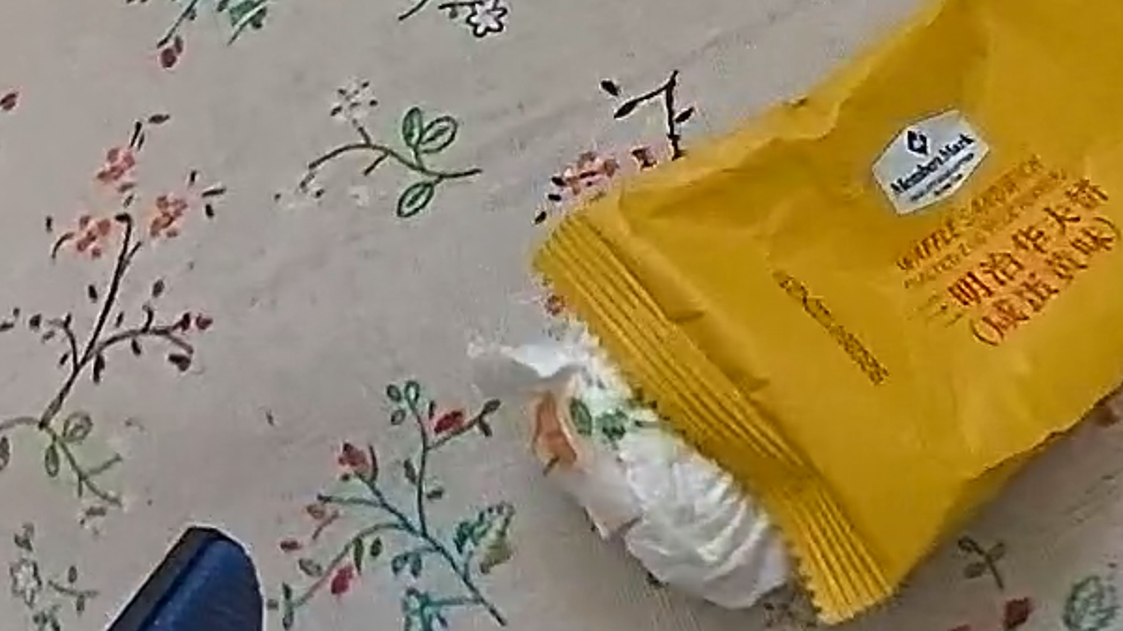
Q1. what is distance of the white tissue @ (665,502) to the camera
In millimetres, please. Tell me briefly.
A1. The white tissue @ (665,502) sits 168 millimetres from the camera.

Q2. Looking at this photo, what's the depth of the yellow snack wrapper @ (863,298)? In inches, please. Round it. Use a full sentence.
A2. The yellow snack wrapper @ (863,298) appears at a camera distance of 7 inches.

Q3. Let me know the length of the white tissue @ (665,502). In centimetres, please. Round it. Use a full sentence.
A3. A ruler laid along the white tissue @ (665,502) would read about 6 centimetres.

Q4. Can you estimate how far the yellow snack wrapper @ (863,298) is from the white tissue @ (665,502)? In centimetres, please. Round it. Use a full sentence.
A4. Taking depth into account, the white tissue @ (665,502) and the yellow snack wrapper @ (863,298) are 4 centimetres apart.

